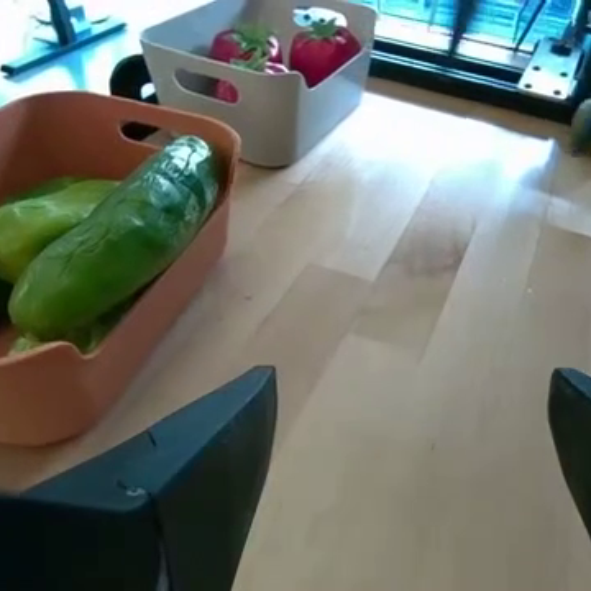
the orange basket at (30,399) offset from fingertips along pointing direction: 9.0 cm
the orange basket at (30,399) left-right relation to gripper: Left
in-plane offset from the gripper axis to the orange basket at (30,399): Left by 14.6 cm; down by 5.5 cm
